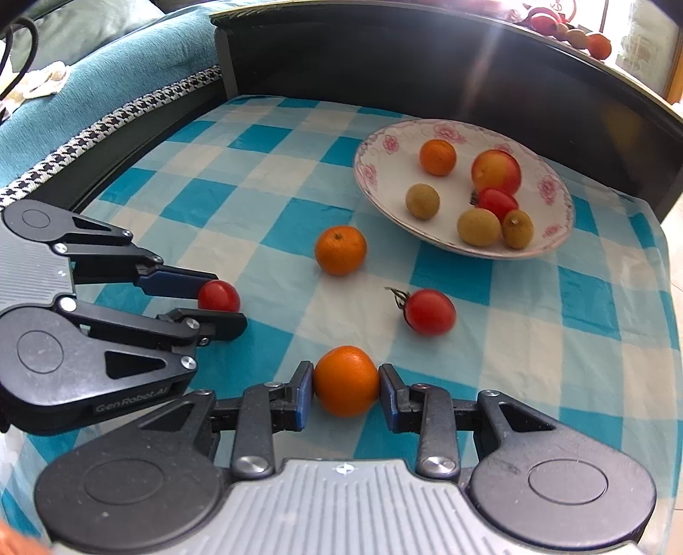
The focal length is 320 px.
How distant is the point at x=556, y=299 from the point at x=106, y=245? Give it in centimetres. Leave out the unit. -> 27.4
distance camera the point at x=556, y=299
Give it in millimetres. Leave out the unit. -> 182
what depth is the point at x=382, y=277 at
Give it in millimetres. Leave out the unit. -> 200
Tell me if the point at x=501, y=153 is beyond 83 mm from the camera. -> Yes
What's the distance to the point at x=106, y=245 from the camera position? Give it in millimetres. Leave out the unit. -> 129
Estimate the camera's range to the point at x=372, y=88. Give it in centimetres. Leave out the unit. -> 30.5
